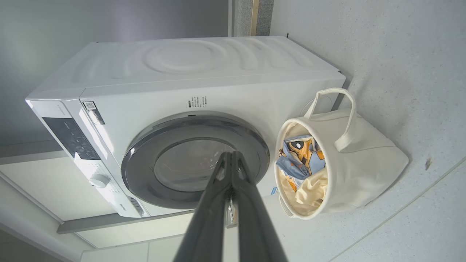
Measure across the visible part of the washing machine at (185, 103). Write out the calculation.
Physical span: about 67.9 cm
Endpoints: (183, 39), (190, 208)
Span in pixels = sqrt((190 - 183)^2 + (208 - 39)^2) = 169 px
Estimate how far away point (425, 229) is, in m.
0.385
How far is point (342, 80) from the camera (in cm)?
53.3
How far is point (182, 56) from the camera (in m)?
0.606
